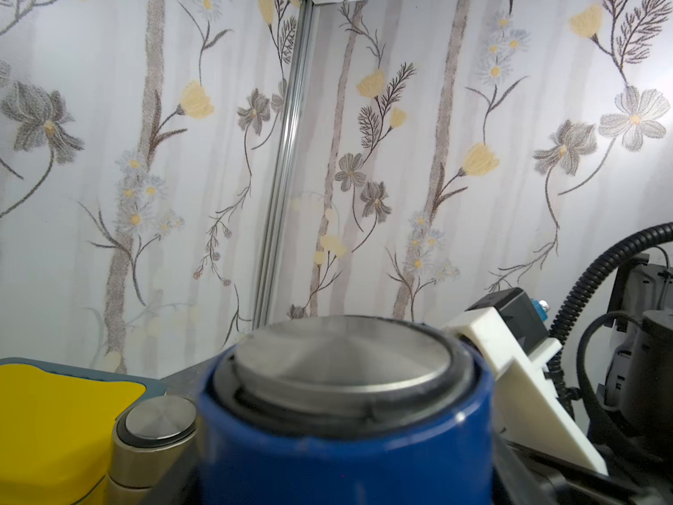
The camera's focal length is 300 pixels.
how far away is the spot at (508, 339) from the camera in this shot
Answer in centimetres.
approximately 15.5 centimetres
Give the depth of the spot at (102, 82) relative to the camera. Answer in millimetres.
approximately 515 millimetres
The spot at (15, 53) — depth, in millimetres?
approximately 425 millimetres
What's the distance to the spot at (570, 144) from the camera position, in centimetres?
approximately 62.2 centimetres
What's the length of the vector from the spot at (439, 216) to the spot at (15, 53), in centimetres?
approximately 78.8 centimetres
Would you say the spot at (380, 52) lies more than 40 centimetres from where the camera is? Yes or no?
yes
